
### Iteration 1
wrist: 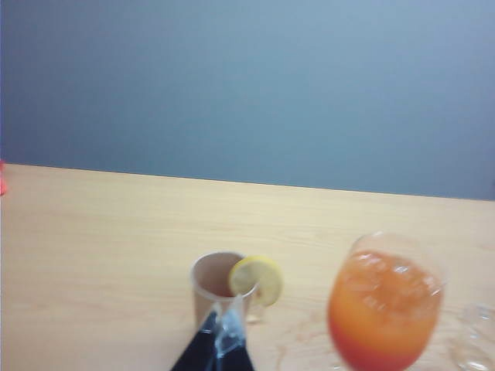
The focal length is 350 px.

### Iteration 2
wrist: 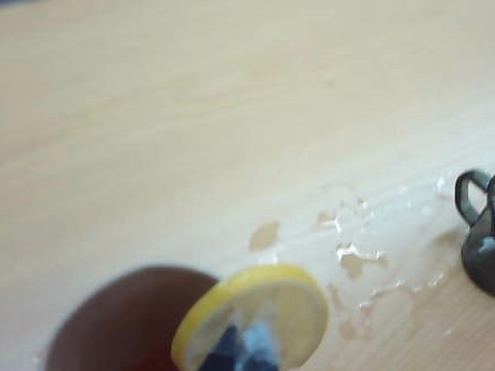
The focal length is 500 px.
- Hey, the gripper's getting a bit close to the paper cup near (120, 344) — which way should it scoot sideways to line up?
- Left
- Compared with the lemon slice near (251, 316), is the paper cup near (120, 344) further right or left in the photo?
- Left
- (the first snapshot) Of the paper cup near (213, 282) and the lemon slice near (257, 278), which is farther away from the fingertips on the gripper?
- The paper cup
